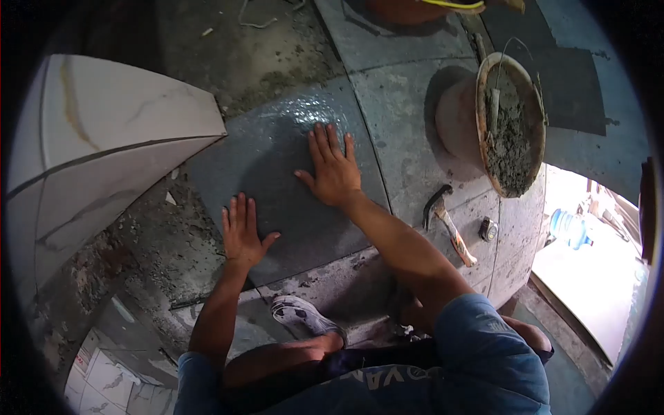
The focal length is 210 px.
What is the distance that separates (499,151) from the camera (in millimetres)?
258

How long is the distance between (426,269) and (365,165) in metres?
0.252

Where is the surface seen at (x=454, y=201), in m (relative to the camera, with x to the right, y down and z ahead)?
(0.340, -0.027, 0.523)

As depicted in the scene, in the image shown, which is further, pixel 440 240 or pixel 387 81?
pixel 440 240

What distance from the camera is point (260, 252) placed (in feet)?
1.510

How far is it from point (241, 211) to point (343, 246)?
0.255 m

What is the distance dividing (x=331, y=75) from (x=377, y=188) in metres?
0.271

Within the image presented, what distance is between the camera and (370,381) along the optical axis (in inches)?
8.93

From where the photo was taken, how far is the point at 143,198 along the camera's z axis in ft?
1.378

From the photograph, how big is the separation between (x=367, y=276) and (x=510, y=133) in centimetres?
49.1

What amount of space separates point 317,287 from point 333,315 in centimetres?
13.1

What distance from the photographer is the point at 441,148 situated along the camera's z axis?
1.509 feet

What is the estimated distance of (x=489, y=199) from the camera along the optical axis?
54.2cm

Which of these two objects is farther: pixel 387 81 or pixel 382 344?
pixel 382 344

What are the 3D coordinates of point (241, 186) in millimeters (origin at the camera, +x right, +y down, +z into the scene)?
(-200, -57, 440)

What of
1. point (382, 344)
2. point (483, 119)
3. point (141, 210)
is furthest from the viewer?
point (382, 344)

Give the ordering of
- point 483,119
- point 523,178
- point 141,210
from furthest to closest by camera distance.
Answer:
point 141,210
point 523,178
point 483,119

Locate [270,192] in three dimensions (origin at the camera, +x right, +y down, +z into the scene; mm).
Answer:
(-131, -41, 444)

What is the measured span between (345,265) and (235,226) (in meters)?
0.287

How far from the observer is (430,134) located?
0.444 meters

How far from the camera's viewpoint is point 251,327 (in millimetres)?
580

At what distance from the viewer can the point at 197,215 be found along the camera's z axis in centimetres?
47.0

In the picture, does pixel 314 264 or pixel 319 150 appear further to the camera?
pixel 314 264
